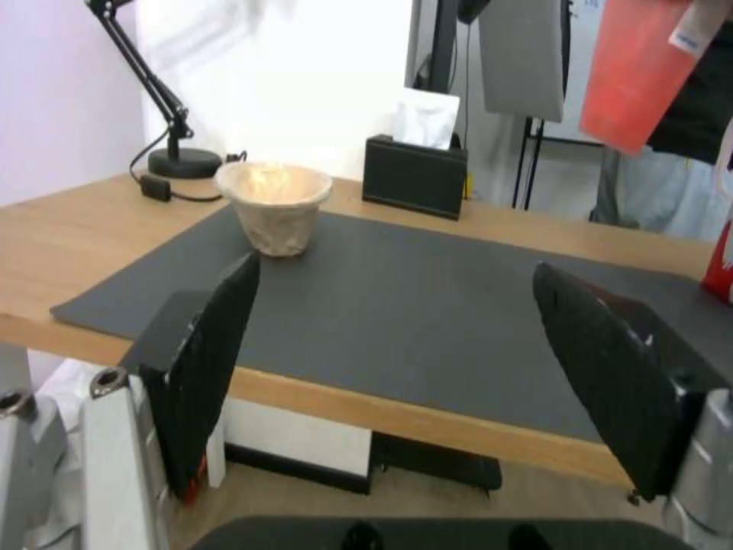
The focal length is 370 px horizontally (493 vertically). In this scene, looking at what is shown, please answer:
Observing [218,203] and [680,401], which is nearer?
[680,401]

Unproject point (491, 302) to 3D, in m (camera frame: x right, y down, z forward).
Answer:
(0.156, 0.023, 0.457)

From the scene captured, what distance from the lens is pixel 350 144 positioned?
35.84 inches

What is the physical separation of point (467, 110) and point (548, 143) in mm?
626

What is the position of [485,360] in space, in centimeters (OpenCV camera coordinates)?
(11.7, 6.1, 36.0)

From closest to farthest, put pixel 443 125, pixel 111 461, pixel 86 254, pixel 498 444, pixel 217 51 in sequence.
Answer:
1. pixel 111 461
2. pixel 498 444
3. pixel 86 254
4. pixel 443 125
5. pixel 217 51

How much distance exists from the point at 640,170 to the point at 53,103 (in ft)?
5.275

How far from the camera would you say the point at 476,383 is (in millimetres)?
333

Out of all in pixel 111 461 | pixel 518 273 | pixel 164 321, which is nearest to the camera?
pixel 111 461

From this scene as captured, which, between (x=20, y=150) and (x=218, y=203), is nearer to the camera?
(x=218, y=203)

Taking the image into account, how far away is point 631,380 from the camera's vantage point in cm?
8.5

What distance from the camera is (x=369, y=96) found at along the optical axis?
0.877 meters

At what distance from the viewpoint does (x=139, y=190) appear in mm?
649

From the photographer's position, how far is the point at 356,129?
900 millimetres

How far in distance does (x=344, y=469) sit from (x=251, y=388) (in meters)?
1.014

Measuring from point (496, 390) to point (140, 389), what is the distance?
30.2 centimetres

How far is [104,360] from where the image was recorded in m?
0.332

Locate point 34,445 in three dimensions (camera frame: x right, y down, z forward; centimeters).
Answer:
(-6.4, 2.4, 7.1)

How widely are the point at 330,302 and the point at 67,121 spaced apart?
833 mm

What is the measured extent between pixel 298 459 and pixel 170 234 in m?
0.907

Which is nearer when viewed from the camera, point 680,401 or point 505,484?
point 680,401

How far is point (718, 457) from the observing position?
0.068 metres

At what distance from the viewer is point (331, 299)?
419 mm
